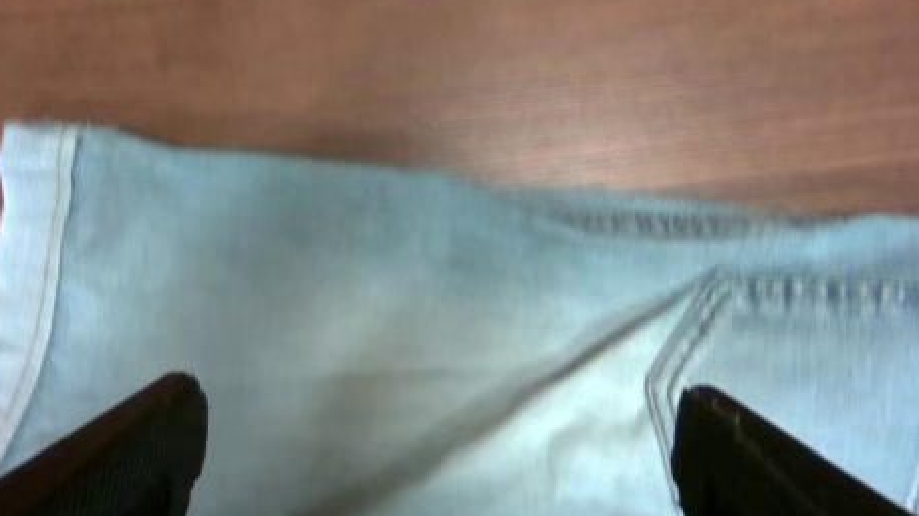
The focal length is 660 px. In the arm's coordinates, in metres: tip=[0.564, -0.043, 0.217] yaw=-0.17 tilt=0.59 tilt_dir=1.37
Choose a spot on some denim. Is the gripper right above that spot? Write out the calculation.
Denim: pixel (444, 335)
Spot straight below the gripper: (431, 309)
Offset right in the picture ≈ 0.006 m
Offset up in the picture ≈ -0.012 m
Picture right, in the arm's axes = (cos(yaw), sin(yaw)) = (cos(-0.17), sin(-0.17)) = (0.986, -0.169)
Picture up, in the arm's axes = (-sin(yaw), cos(yaw)) = (0.169, 0.986)
Move = offset right · picture right + offset up · picture up = 0.006 · (0.986, -0.169) + (-0.012) · (0.169, 0.986) = (0.004, -0.013) m
New position = tip + move = (0.564, -0.043) + (0.004, -0.013) = (0.568, -0.056) m
Distance to move = √(0.004² + (-0.013)²) = 0.014 m
Lined up (within 0.02 m)? 0.014 < 0.02, so yes
